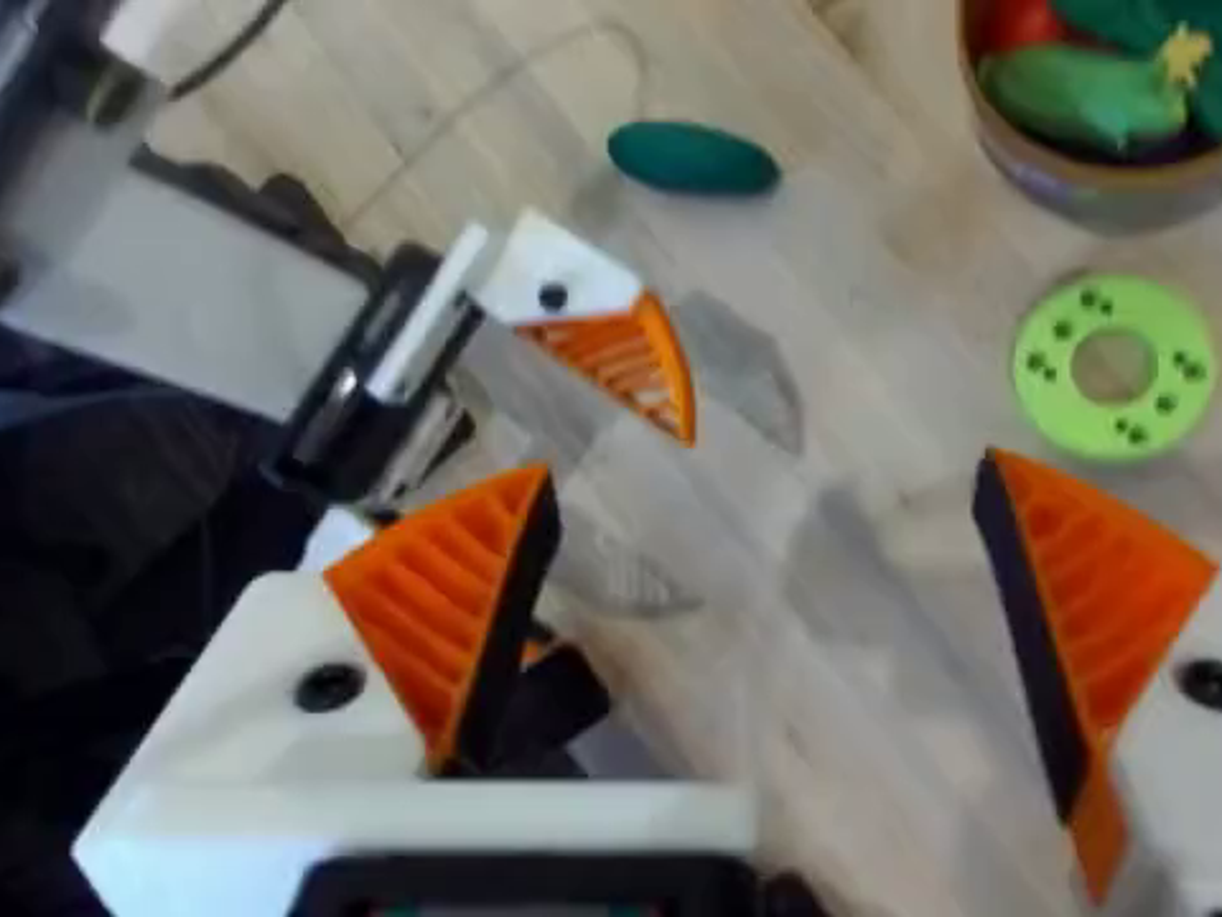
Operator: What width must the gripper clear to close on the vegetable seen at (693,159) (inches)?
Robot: 1.4 in
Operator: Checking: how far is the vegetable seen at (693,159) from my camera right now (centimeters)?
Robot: 47.2 cm
